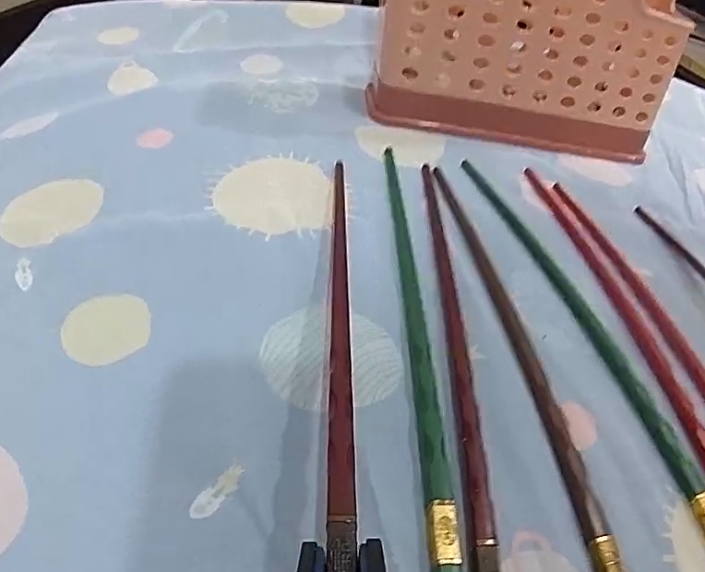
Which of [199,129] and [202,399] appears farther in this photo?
[199,129]

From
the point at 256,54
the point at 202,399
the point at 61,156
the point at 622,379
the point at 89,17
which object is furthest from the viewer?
the point at 89,17

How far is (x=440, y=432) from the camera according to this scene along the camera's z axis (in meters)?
0.171

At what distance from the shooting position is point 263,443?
0.162 meters

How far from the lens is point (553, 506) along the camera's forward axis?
0.514 ft

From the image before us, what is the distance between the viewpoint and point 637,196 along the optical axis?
305mm

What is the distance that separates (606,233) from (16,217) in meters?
0.285

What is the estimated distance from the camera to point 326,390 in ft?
0.591

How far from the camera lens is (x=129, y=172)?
0.261 meters

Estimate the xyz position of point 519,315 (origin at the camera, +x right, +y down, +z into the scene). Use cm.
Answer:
(6.5, 1.0, 21.6)

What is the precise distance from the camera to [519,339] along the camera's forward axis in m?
0.204

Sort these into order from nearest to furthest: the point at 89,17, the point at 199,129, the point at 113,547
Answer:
the point at 113,547
the point at 199,129
the point at 89,17

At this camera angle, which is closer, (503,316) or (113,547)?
(113,547)

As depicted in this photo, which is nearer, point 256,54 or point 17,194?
point 17,194

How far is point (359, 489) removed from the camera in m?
0.155

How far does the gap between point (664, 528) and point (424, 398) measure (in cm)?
9.3

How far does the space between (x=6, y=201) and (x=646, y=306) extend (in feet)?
0.991

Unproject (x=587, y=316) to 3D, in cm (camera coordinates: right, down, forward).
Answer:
(9.5, 0.9, 21.8)

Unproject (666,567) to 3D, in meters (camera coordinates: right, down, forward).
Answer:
(0.101, 0.083, 0.143)

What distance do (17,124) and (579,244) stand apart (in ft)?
1.046

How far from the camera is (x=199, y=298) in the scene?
20.4 cm

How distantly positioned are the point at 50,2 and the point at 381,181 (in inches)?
15.89

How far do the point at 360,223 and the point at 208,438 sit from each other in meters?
0.122
